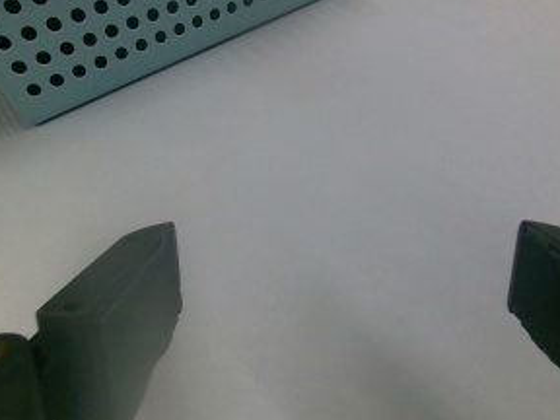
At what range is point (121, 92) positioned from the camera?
1.010ft

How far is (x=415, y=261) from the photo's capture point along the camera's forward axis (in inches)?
6.92

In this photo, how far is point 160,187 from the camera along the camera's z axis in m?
0.234

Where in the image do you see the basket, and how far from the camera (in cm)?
(119, 34), 28.6 cm

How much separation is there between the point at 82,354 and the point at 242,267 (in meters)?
0.125

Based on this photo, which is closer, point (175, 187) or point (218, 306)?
point (218, 306)

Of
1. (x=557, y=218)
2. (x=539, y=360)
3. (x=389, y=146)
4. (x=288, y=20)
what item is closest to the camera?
(x=539, y=360)

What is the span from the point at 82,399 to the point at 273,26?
1.082ft

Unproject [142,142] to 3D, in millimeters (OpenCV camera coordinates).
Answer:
(-83, -41, 264)

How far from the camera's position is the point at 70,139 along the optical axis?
0.279 m

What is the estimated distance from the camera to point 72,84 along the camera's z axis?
0.289 metres

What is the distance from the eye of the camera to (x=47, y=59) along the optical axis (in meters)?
0.276

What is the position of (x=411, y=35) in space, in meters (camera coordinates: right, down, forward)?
(0.095, -0.125, 0.300)

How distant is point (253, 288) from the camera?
18.0 centimetres

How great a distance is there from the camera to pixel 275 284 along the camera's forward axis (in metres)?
0.180

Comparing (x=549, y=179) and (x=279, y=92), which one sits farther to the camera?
(x=279, y=92)

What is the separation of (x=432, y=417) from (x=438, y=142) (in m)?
0.140

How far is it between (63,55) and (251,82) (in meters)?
0.119
